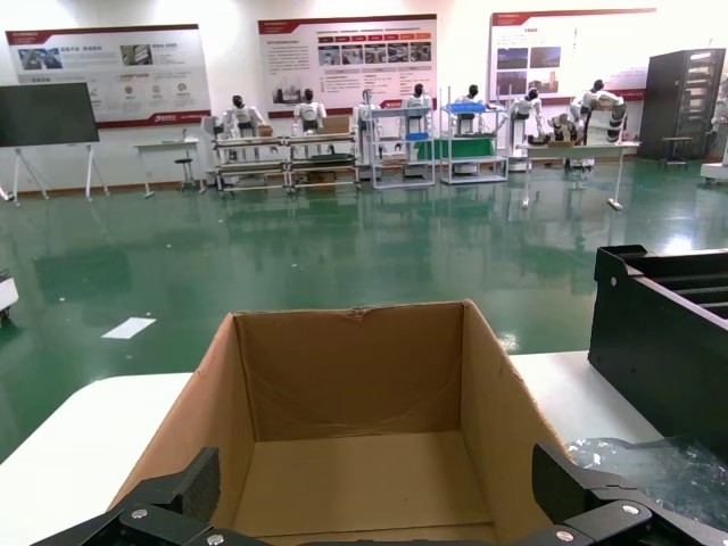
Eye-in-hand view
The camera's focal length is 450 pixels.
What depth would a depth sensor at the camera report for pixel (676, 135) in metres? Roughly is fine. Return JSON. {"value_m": 6.5}
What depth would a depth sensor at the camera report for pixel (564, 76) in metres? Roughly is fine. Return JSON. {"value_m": 6.8}
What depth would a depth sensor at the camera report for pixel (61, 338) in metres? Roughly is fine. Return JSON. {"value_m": 2.6}
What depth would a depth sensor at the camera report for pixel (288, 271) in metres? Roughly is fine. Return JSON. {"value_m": 3.4}
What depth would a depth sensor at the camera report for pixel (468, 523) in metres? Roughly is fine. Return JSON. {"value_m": 0.4}
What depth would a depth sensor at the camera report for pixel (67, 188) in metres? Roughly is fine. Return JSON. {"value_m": 6.5}
